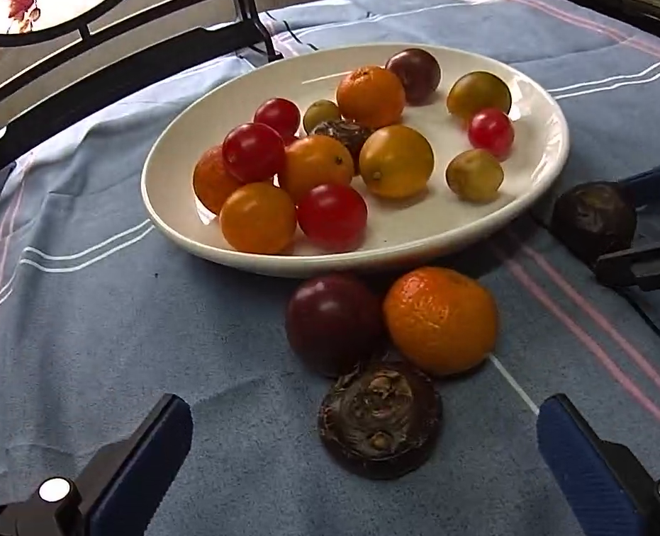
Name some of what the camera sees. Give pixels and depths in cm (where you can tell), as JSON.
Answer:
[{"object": "dark red round fruit", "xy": [334, 321], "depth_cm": 15.1}, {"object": "dark brown water chestnut", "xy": [381, 425]}, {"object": "blue striped cloth", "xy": [86, 352], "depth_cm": 19.5}, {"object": "white plate", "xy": [540, 168]}]

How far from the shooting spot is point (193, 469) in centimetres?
14.7

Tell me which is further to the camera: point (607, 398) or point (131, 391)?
point (131, 391)

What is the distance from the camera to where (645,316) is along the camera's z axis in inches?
6.07

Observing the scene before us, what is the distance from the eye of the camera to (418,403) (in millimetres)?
133

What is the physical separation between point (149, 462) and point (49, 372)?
14.3 centimetres

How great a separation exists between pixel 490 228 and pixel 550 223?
0.059 meters

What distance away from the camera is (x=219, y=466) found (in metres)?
0.147

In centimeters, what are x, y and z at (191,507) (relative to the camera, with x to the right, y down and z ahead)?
(-5.2, 8.6, 13.6)

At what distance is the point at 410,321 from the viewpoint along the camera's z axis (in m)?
0.144

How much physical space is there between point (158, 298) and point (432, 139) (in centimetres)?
18.8

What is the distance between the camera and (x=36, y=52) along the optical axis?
0.819 m

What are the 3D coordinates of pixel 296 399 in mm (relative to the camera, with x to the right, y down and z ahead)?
(-13, 50, 160)

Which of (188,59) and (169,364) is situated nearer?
(169,364)

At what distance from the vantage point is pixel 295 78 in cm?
33.0

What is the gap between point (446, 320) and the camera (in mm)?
141

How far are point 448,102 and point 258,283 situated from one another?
0.545 feet

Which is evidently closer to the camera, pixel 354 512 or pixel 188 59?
pixel 354 512
